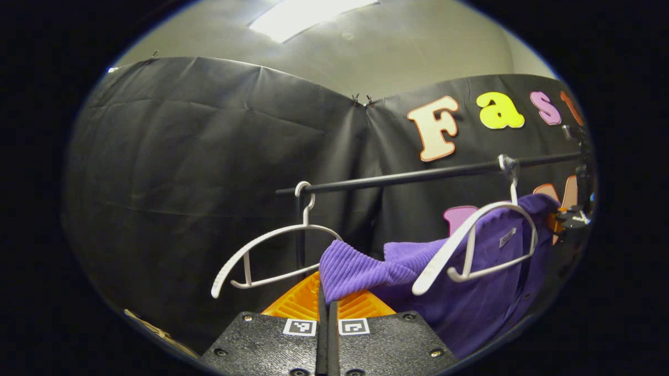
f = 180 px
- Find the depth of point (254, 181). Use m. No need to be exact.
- Around 0.47 m.
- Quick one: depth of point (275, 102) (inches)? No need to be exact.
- The camera is 22 in from point (275, 102).
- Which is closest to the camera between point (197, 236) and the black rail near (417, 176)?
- The black rail near (417, 176).
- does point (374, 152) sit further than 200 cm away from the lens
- no
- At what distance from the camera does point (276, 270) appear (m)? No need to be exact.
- Its depth is about 0.47 m.
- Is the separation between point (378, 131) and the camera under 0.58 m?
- no
